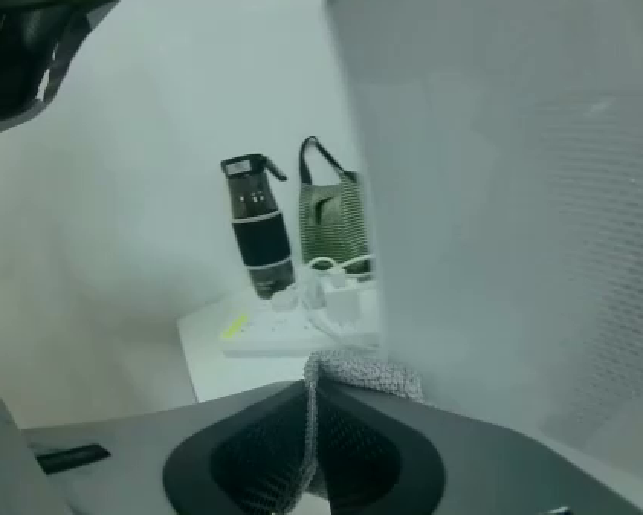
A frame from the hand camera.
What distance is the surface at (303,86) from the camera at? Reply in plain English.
Along the camera's viewing axis, the surface at (303,86) is 54.8 centimeters out.
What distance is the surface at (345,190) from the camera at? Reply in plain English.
Along the camera's viewing axis, the surface at (345,190) is 47.3 centimeters out.
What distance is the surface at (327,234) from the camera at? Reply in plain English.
Along the camera's viewing axis, the surface at (327,234) is 50.0 centimeters out.
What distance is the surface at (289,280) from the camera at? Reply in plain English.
Along the camera's viewing axis, the surface at (289,280) is 42.0 centimeters out.
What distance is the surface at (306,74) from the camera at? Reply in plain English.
Along the camera's viewing axis, the surface at (306,74) is 54.6 centimeters out.
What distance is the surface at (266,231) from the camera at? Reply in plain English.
Along the camera's viewing axis, the surface at (266,231) is 38.0 centimeters out.
